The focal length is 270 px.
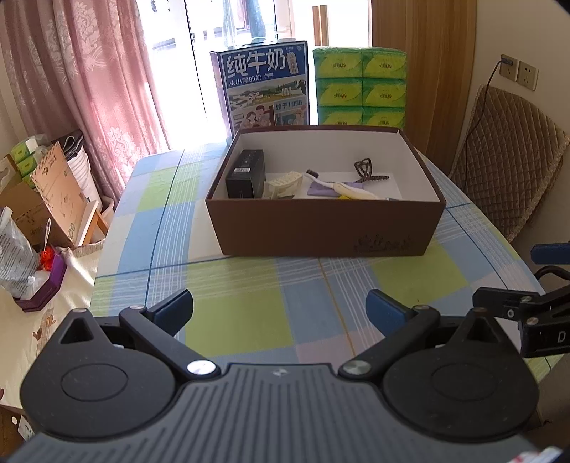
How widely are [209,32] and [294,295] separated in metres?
1.453

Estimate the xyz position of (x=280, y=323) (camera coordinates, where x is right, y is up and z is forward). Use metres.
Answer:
(0.001, -0.129, 0.346)

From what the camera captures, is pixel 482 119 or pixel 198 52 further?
pixel 198 52

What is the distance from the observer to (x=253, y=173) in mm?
459

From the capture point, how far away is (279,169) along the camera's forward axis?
0.575 metres

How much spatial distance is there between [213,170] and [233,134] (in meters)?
0.103

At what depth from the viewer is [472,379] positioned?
1.78 inches

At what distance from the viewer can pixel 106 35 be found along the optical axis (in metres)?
0.864

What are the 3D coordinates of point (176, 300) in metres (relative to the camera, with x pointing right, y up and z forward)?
(-0.049, -0.035, 0.117)

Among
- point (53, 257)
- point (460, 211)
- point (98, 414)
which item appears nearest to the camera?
point (98, 414)

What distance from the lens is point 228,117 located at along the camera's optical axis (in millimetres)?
591

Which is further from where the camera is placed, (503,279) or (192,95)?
(192,95)

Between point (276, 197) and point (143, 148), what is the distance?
1.288 metres

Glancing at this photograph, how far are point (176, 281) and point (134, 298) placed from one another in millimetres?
83

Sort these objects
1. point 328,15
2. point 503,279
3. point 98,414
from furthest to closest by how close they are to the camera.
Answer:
point 328,15, point 503,279, point 98,414

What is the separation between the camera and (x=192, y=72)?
1271 millimetres

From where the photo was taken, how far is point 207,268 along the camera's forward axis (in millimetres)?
425

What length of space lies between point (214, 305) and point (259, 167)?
0.270m

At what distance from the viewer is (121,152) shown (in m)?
1.297

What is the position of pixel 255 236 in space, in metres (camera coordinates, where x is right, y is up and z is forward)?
(-0.036, -0.012, 0.388)

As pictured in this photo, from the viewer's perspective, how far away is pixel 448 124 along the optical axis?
1.018 metres

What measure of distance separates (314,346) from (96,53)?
154.1 centimetres

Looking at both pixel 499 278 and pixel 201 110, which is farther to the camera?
pixel 201 110
